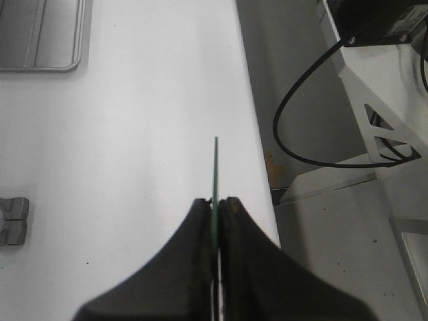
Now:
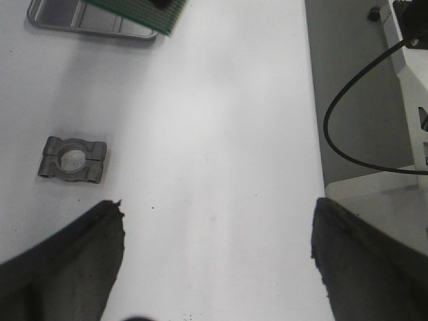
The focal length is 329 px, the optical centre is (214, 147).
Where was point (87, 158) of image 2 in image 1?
[5, 219]
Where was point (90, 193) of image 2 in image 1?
[14, 258]
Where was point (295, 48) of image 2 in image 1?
[230, 61]
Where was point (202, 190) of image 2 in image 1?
[142, 234]
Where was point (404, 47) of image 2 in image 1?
[342, 47]
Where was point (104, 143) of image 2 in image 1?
[25, 198]
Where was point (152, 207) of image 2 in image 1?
[87, 263]
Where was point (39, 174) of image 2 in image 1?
out of view
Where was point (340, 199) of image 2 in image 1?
[307, 193]
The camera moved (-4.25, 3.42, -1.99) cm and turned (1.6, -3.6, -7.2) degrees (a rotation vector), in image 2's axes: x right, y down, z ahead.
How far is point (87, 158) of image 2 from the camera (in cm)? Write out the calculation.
Same point in image 1: (5, 219)
Lens distortion: small
Without the rotation = (5, 219) rotated by (-1.6, 3.6, 7.2) degrees = (24, 201)
Disparity in x = 24 - 87 = -63 px
Pixels from centre = 24 - 214 = -190 px
Depth = (focal length * move right - pixels from centre * move ahead) / disparity = (329 * (-4.25) - (-190) * (-1.99)) / (-63) = (-1398.25 - 378.1) / (-63) = -1776.35 / (-63) = 28.2 cm
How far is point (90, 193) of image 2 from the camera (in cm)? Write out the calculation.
Same point in image 1: (14, 258)
Lens distortion: small
Without the rotation = (14, 258) rotated by (-1.6, 3.6, 7.2) degrees = (27, 240)
Disparity in x = 27 - 90 = -63 px
Pixels from centre = 27 - 214 = -187 px
Depth = (focal length * move right - pixels from centre * move ahead) / disparity = (329 * (-4.25) - (-187) * (-1.99)) / (-63) = (-1398.25 - 372.13) / (-63) = -1770.38 / (-63) = 28.1 cm
